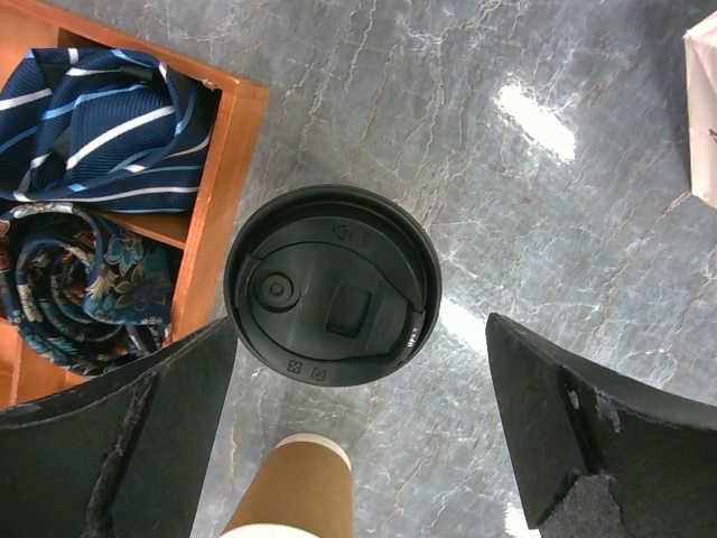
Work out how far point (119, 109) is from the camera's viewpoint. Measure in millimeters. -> ~193 millimeters
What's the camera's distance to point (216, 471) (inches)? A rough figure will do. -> ~13 inches
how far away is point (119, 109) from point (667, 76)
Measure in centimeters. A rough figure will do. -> ~27 centimeters
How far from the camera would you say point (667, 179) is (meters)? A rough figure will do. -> ~0.24 meters
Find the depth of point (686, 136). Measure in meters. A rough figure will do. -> ~0.24 meters
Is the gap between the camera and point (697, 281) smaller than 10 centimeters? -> No
